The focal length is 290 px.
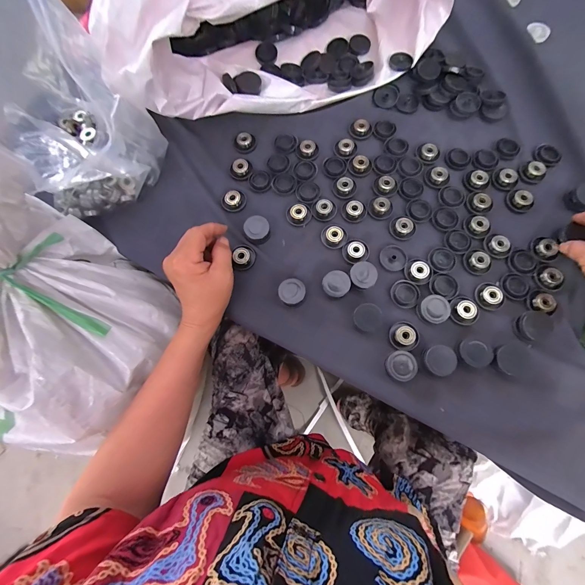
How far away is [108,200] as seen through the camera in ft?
1.27

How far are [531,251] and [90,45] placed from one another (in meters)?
0.55

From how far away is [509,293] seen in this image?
34.8 cm

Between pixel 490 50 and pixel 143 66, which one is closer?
pixel 143 66

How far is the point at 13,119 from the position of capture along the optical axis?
35.7cm

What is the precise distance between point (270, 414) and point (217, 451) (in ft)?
0.29

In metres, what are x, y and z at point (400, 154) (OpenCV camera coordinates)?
(0.151, -0.194, 0.406)

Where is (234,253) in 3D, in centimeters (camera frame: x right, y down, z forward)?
(-7.5, -5.0, 37.1)

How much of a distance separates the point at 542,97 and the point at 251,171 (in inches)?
17.13

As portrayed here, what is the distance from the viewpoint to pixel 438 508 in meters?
0.36

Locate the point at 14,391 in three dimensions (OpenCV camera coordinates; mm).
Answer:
(-283, 100, 294)

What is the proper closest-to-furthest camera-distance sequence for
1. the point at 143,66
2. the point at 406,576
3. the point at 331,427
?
the point at 406,576
the point at 143,66
the point at 331,427

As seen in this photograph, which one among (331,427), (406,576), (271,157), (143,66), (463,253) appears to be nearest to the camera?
(406,576)

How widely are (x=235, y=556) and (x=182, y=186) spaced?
1.351 ft

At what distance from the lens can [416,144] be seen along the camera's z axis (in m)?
0.41

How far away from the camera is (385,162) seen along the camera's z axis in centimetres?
40.3

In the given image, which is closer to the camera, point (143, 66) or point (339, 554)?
point (339, 554)

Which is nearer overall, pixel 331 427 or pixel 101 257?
pixel 101 257

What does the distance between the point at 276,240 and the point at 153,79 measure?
8.63 inches

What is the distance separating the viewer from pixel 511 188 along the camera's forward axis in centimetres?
38.5

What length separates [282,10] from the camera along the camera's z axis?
0.46 metres

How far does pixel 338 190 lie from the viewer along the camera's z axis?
396 mm

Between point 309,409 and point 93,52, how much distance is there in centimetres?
78.4
